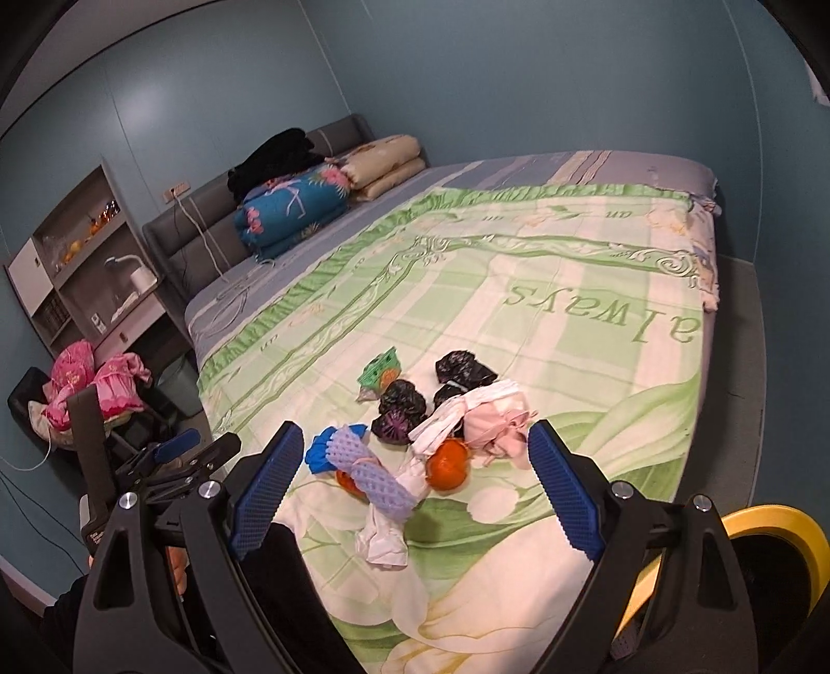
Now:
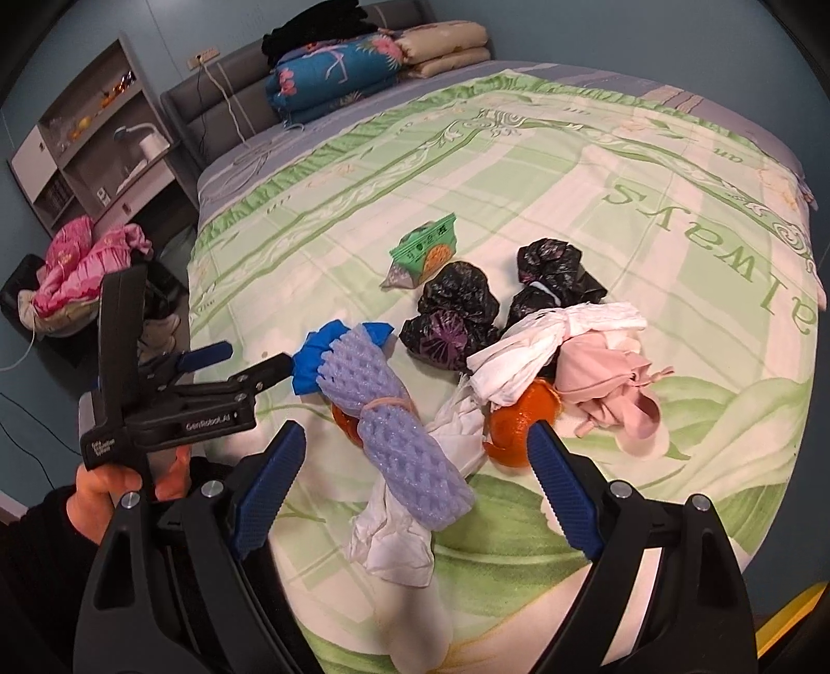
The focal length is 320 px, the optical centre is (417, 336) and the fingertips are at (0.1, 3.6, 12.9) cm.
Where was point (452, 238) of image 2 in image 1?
[396, 363]
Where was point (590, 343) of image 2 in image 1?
[480, 411]
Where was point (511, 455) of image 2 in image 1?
[442, 482]
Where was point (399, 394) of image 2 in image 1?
[371, 456]
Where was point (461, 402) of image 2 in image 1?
[411, 460]
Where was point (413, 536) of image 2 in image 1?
[393, 536]
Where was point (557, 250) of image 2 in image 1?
[459, 358]
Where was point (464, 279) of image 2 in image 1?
[401, 390]
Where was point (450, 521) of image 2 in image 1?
[410, 514]
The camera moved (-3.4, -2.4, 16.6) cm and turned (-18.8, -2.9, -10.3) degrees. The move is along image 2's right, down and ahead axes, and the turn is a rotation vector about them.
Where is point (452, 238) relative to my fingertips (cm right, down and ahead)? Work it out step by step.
In image 1: (396, 363)
Lens distortion: small
Corrected for the turn = (396, 363) rotated by (18.8, 2.9, 10.3) degrees = (417, 254)
Disparity in x = 417 − 452 = -35 px
Pixels from centre = 417 − 417 = 0 px
Depth = (focal length × move right − pixels from centre × move ahead) / disparity = (320 × (-3.4) − 0 × 16.6) / (-35) = (-1088 − 0) / (-35) = -1088 / (-35) = 31.1 cm
Right of the camera ≈ 3.5 cm
Down from the camera ≈ -9.8 cm
Offset = (right, down, depth) − fingertips = (3.5, -9.8, 31.1) − (0.1, 3.6, 12.9) = (3.4, -13.4, 18.2) cm
Between the fingers? no
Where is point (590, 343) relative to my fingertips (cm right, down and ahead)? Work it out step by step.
In image 1: (480, 411)
Lens distortion: too large to triangulate
Depth ≈ 19.5 cm
Right of the camera ≈ 11.8 cm
Down from the camera ≈ 0.5 cm
Offset = (right, down, depth) − fingertips = (11.8, 0.5, 19.5) − (0.1, 3.6, 12.9) = (11.7, -3.1, 6.6) cm
Between the fingers? no
